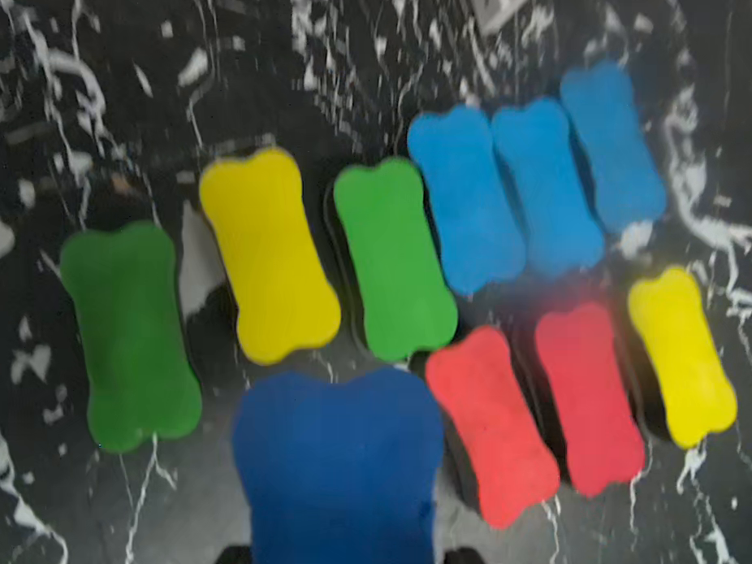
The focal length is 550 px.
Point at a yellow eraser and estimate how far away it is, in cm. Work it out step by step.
Position in the image: (250, 192)
Endpoints: (243, 158), (296, 348)
Size in pixels = sqrt((296 - 243)^2 + (348 - 158)^2) = 197 px
Actual size ≈ 6.9 cm
Distance from the camera = focal length * actual size / size in pixels = 550 * 6.9 / 197 = 19.3 cm
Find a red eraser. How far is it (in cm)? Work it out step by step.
Position in the image: (472, 382)
Endpoints: (458, 342), (527, 508)
Size in pixels = sqrt((527 - 458)^2 + (508 - 342)^2) = 180 px
Actual size ≈ 6.7 cm
Distance from the camera = focal length * actual size / size in pixels = 550 * 6.7 / 180 = 20.5 cm
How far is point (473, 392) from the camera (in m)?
0.21
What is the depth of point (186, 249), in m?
0.21
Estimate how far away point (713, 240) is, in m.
0.27
